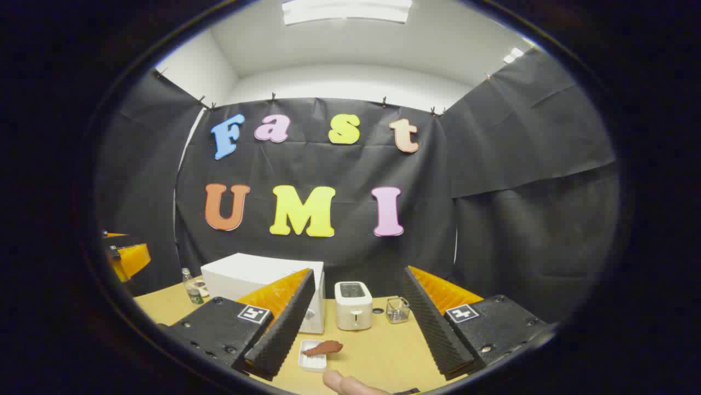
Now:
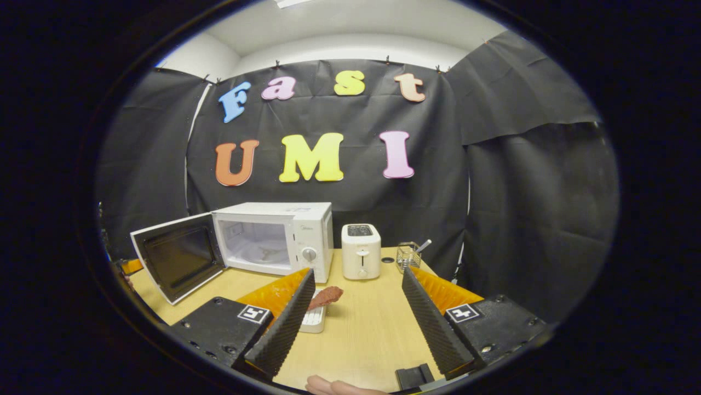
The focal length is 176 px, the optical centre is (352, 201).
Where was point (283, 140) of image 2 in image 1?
[275, 190]
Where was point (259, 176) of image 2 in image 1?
[250, 225]
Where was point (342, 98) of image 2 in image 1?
[335, 147]
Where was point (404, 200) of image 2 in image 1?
[393, 256]
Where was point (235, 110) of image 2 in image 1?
[227, 146]
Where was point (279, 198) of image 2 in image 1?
[270, 250]
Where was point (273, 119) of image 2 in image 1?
[265, 164]
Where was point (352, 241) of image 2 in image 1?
[346, 303]
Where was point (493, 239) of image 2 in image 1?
[478, 287]
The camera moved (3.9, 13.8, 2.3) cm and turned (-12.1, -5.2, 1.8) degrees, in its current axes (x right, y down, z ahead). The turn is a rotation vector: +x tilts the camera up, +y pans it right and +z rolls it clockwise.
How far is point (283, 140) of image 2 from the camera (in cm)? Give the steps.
Match in image 1: (275, 190)
Lens distortion: too large to triangulate
Estimated depth ≈ 91.4 cm
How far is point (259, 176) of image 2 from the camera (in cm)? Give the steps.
Match in image 1: (250, 225)
Lens distortion: too large to triangulate
Estimated depth ≈ 90.1 cm
